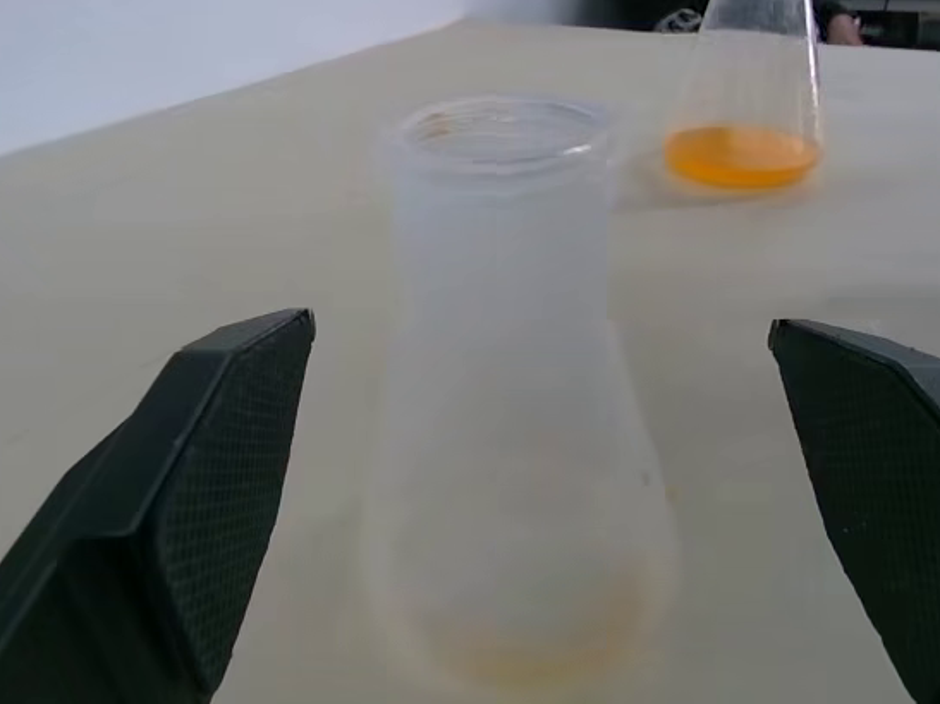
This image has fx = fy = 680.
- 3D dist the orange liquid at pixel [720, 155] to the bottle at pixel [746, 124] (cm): 2.2
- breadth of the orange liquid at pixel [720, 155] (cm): 3.5
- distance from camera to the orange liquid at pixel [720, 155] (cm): 40.4
